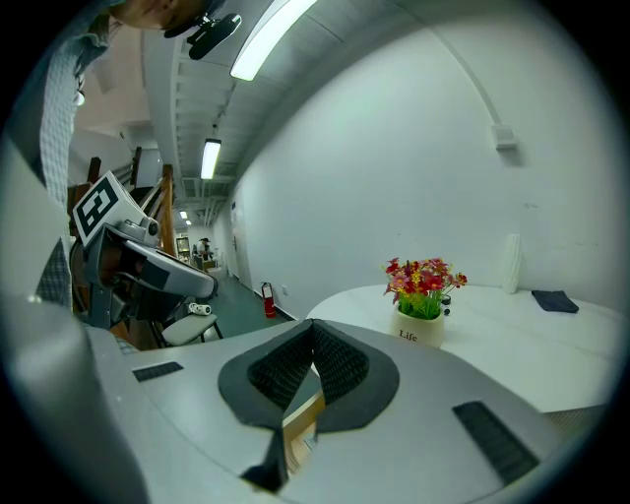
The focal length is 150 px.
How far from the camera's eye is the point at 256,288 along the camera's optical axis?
8.104 feet

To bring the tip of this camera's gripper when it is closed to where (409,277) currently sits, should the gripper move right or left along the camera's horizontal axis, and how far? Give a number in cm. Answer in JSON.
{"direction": "right", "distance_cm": 18.3}

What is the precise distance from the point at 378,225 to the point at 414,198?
0.738 feet

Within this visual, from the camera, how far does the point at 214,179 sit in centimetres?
257.7

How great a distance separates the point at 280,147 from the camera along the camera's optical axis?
4.406 ft

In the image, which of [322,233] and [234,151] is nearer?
[322,233]

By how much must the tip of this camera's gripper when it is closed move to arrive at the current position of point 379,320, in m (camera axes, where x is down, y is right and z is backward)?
(0.145, 0.193, -0.278)

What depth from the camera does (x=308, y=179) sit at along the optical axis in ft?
3.571

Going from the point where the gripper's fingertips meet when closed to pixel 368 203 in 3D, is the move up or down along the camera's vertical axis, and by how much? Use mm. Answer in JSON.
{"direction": "up", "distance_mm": 313}

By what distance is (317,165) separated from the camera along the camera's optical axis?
100.0cm

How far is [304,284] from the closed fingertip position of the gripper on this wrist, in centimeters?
124.7

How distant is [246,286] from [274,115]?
307.9 cm

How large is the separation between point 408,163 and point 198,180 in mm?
3775

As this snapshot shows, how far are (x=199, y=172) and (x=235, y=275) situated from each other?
2.673 meters

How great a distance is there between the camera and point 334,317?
437mm

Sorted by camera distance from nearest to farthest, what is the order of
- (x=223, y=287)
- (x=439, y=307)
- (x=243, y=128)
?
(x=439, y=307), (x=243, y=128), (x=223, y=287)

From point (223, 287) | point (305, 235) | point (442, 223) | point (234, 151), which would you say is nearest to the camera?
point (442, 223)

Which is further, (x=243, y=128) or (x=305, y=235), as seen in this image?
(x=243, y=128)

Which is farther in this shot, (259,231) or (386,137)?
(259,231)

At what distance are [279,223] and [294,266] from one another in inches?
19.15

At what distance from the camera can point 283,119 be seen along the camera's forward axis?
1.247m

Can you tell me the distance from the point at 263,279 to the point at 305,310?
102.5cm

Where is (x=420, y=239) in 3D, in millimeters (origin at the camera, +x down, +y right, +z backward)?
(-52, 475, -583)

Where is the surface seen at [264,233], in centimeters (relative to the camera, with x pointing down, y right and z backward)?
(-22.6, -64.8, -185.8)

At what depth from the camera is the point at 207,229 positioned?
14.136 feet

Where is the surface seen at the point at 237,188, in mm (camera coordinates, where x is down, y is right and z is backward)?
(-1261, -1540, -2665)

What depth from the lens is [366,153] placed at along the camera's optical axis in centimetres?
70.4
